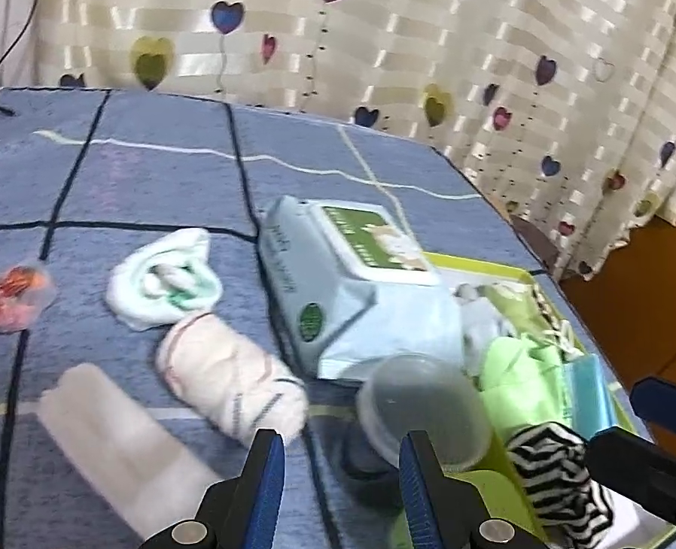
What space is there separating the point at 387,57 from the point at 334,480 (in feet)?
2.08

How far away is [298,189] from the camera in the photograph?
1.510 feet

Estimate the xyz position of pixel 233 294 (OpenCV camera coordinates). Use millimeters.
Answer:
(-71, 13, 310)

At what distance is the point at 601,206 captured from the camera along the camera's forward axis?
3.158 ft

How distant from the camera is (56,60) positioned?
473mm

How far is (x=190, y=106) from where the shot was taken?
0.55 meters

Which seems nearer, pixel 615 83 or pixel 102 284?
pixel 102 284

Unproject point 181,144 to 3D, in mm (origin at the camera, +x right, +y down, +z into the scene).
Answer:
(-167, -143, 466)

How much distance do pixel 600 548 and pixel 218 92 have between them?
661mm

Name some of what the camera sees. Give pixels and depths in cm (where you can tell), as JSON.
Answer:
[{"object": "sweet wrapper", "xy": [1, 295], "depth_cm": 21.5}, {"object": "clear round tub", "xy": [423, 408]}, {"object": "folded white cloth", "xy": [122, 446], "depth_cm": 18.2}, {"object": "white-green sock ball", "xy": [163, 280], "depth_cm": 25.1}, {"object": "green cloth", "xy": [513, 378], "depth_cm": 29.6}, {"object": "black-white striped sock", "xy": [555, 468], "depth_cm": 23.0}]

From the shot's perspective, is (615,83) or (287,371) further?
(615,83)

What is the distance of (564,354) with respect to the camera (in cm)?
32.4

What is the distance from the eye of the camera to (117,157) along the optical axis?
404 mm

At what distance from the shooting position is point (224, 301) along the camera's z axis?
0.987 ft

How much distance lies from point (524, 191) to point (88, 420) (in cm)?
101.7

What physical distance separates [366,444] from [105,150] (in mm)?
376

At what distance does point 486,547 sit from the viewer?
0.226 ft

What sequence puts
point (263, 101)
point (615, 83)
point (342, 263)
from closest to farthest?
point (342, 263) → point (263, 101) → point (615, 83)
